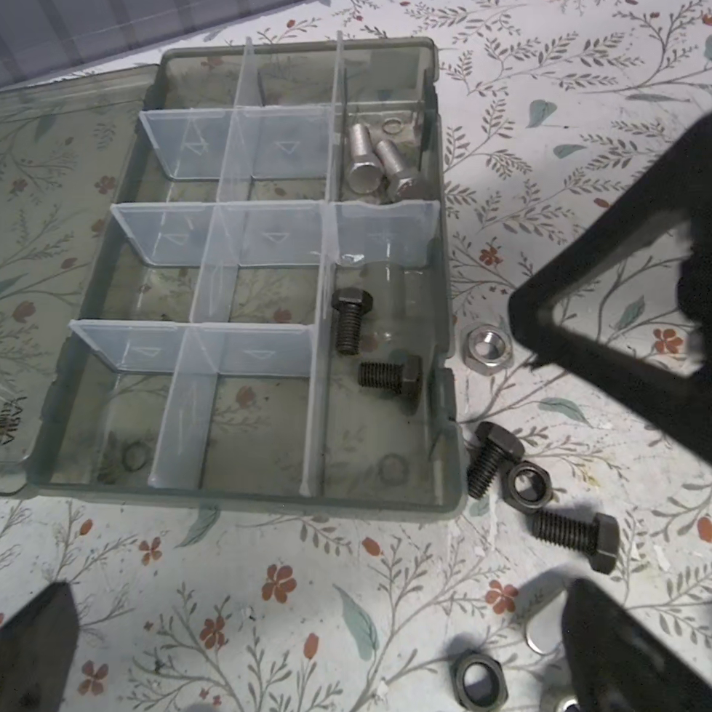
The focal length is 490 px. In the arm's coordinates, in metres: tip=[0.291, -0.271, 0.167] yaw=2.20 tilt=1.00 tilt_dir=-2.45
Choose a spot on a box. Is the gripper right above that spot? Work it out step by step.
Box: at (246, 502)
Going straight down, the gripper lands at: (346, 628)
Offset right in the picture: about -0.040 m
Offset up in the picture: about 0.045 m
Picture right, in the arm's axes = (cos(yaw), sin(yaw)) = (cos(2.20), sin(2.20)) = (-0.589, 0.808)
Picture up, in the arm's axes = (-sin(yaw), cos(yaw)) = (-0.808, -0.589)
Move = offset right * picture right + offset up * picture up = -0.040 * (-0.589, 0.808) + 0.045 * (-0.808, -0.589) = (-0.013, -0.059) m
New position = tip + move = (0.291, -0.271) + (-0.013, -0.059) = (0.278, -0.330) m
Length of the move = sqrt((-0.013)^2 + (-0.059)^2) = 0.060 m
Lined up (within 0.02 m)? 0.060 >= 0.02, so no
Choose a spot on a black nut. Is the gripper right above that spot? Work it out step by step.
Black nut: at (530, 484)
Going straight down, the gripper lands at: (346, 628)
Offset right in the picture: about 0.095 m
Offset up in the picture: about 0.058 m
Picture right, in the arm's axes = (cos(yaw), sin(yaw)) = (cos(2.20), sin(2.20)) = (-0.589, 0.808)
Picture up, in the arm's axes = (-sin(yaw), cos(yaw)) = (-0.808, -0.589)
Move = offset right * picture right + offset up * picture up = 0.095 * (-0.589, 0.808) + 0.058 * (-0.808, -0.589) = (-0.103, 0.043) m
New position = tip + move = (0.291, -0.271) + (-0.103, 0.043) = (0.188, -0.228) m
Length of the move = sqrt((-0.103)^2 + 0.043^2) = 0.112 m
Lined up (within 0.02 m)? 0.112 >= 0.02, so no
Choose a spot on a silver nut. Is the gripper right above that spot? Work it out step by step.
Silver nut: at (490, 349)
Going straight down, the gripper lands at: (346, 628)
Offset right in the picture: about 0.089 m
Offset up in the picture: about 0.129 m
Picture right, in the arm's axes = (cos(yaw), sin(yaw)) = (cos(2.20), sin(2.20)) = (-0.589, 0.808)
Picture up, in the arm's axes = (-sin(yaw), cos(yaw)) = (-0.808, -0.589)
Move = offset right * picture right + offset up * picture up = 0.089 * (-0.589, 0.808) + 0.129 * (-0.808, -0.589) = (-0.157, -0.004) m
New position = tip + move = (0.291, -0.271) + (-0.157, -0.004) = (0.134, -0.275) m
Length of the move = sqrt((-0.157)^2 + (-0.004)^2) = 0.157 m
Lined up (within 0.02 m)? 0.157 >= 0.02, so no
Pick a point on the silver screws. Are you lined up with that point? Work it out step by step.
Silver screws: at (364, 177)
Going straight down, the gripper lands at: (346, 628)
Offset right in the picture: about 0.023 m
Offset up in the picture: about 0.246 m
Picture right, in the arm's axes = (cos(yaw), sin(yaw)) = (cos(2.20), sin(2.20)) = (-0.589, 0.808)
Picture up, in the arm's axes = (-sin(yaw), cos(yaw)) = (-0.808, -0.589)
Move = offset right * picture right + offset up * picture up = 0.023 * (-0.589, 0.808) + 0.246 * (-0.808, -0.589) = (-0.212, -0.126) m
New position = tip + move = (0.291, -0.271) + (-0.212, -0.126) = (0.079, -0.397) m
Length of the move = sqrt((-0.212)^2 + (-0.126)^2) = 0.247 m
Lined up (within 0.02 m)? 0.247 >= 0.02, so no
